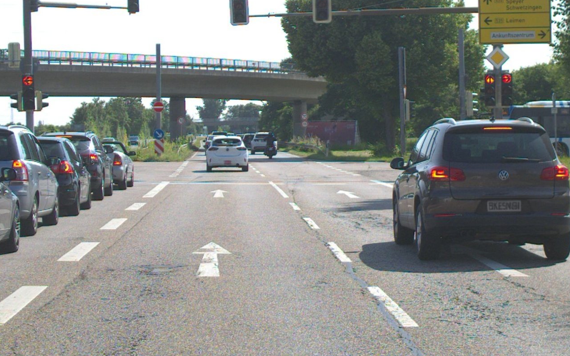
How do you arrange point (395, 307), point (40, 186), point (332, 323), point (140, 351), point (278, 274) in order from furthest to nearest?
point (40, 186) → point (278, 274) → point (395, 307) → point (332, 323) → point (140, 351)

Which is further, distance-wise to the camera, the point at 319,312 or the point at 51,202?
the point at 51,202

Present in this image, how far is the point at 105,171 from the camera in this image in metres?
34.0

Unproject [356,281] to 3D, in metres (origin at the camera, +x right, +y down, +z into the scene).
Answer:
(0.71, 1.04, 15.50)

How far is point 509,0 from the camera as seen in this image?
53.2 meters

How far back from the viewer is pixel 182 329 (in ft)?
38.5

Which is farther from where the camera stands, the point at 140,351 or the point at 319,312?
the point at 319,312

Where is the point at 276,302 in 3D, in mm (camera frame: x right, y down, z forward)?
(-78, 1095, 13615)

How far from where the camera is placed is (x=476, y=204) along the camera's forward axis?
17.0m

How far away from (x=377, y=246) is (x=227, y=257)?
8.69 feet

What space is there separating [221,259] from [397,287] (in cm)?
370

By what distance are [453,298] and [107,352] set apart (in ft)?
14.9

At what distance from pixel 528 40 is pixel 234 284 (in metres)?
39.5

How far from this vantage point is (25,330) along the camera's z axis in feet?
38.3

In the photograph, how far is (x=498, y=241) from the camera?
17342 mm

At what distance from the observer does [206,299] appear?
1379cm

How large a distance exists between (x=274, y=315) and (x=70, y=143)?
52.4ft

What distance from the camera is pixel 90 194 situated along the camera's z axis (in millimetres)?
28136

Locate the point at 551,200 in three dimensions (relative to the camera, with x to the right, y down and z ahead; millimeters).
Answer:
(2935, 247, 17004)

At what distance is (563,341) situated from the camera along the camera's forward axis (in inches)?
441

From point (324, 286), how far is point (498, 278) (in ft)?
7.26

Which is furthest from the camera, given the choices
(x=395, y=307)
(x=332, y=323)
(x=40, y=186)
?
(x=40, y=186)

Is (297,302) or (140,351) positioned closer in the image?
(140,351)
